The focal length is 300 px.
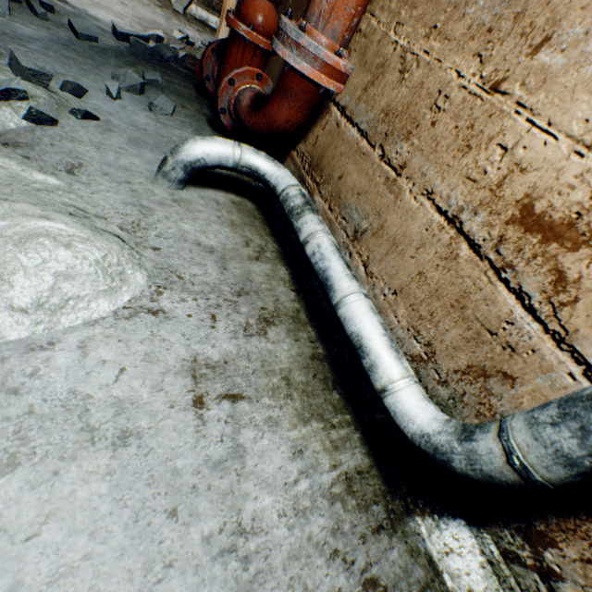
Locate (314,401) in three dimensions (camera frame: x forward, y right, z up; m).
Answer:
(1.03, 0.06, -0.37)

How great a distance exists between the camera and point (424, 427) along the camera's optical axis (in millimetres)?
809

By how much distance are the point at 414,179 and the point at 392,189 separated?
9 cm

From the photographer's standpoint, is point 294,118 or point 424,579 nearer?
point 424,579

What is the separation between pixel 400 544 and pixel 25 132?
2.00m

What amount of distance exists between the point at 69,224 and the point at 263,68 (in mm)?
1633

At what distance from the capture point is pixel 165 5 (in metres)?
3.63

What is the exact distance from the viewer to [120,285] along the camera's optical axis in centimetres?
94

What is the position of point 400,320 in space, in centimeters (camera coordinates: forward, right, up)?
(106, 37, -9)

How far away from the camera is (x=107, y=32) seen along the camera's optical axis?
7.38 ft

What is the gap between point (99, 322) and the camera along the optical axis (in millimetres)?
863

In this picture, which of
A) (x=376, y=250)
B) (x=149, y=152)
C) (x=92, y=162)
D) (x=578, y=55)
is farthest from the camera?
(x=149, y=152)

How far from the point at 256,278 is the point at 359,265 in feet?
1.45

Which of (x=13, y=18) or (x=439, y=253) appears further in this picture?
(x=13, y=18)

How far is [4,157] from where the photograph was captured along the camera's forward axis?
106 cm

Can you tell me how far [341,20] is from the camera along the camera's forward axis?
3.81ft

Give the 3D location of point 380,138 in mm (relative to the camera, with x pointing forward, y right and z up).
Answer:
(1144, 327, 609)

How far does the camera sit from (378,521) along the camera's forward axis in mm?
874

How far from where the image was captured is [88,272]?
877mm

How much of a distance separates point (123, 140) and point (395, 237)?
1.41m

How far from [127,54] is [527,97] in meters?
2.63

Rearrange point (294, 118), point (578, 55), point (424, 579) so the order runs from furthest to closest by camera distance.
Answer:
point (294, 118) → point (424, 579) → point (578, 55)

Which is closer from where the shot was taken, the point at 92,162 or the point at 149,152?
the point at 92,162
